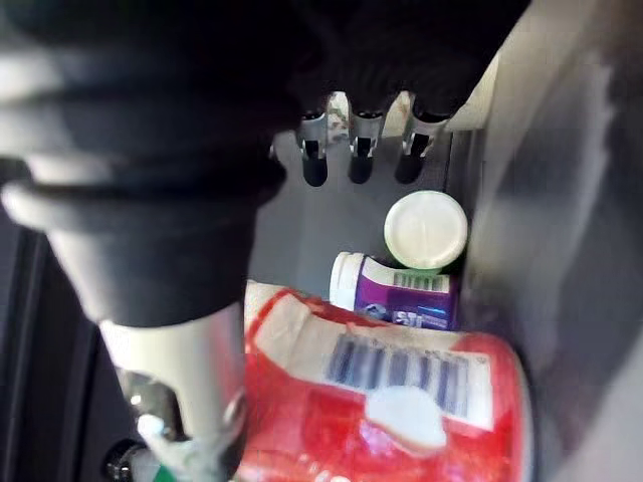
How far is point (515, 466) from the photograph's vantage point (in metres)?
0.075

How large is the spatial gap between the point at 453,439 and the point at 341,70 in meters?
0.096

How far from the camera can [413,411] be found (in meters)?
0.085

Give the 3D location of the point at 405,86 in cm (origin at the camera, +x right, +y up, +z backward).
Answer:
(2.4, 4.4, -8.0)

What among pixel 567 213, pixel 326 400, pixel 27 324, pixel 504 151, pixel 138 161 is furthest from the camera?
pixel 27 324

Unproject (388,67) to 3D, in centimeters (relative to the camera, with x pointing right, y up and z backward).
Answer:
(1.7, 4.3, -7.1)

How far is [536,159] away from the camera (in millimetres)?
91

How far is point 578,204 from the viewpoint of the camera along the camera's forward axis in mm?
65

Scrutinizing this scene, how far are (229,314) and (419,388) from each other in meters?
0.060

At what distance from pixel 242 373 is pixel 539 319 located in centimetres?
7.8

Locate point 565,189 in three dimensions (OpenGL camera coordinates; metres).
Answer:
(0.059, 0.015, -0.071)

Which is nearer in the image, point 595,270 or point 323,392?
point 595,270

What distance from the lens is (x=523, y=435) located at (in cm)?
7.7

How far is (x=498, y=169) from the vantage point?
0.456ft

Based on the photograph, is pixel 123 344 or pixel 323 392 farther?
pixel 323 392

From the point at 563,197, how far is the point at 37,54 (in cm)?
10.0

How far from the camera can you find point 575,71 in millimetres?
70

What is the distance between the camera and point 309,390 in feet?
0.305

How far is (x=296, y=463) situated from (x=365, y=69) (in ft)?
0.338

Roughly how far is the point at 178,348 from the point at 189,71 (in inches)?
2.01

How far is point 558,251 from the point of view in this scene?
7.2cm

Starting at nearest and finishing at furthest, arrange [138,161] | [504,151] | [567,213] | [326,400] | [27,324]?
[138,161] → [567,213] → [326,400] → [504,151] → [27,324]

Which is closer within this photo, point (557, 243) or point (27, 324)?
point (557, 243)
